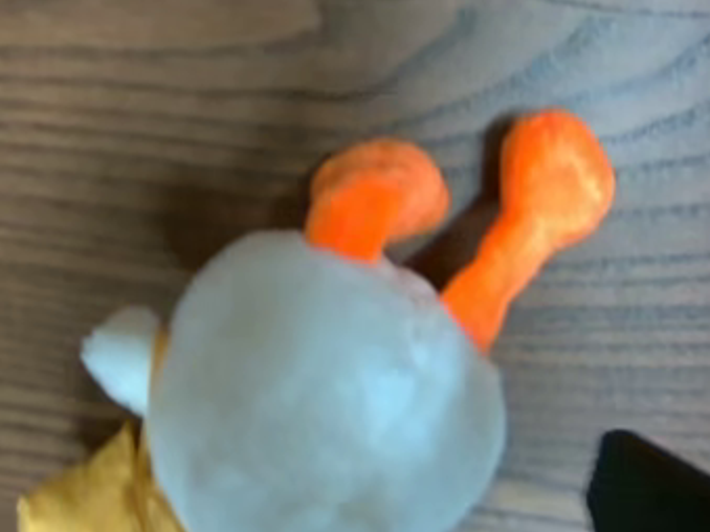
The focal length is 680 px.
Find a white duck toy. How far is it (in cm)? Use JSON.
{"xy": [302, 470], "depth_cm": 12.1}
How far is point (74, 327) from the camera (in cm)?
20.9
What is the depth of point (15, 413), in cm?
21.6
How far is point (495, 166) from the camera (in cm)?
17.8
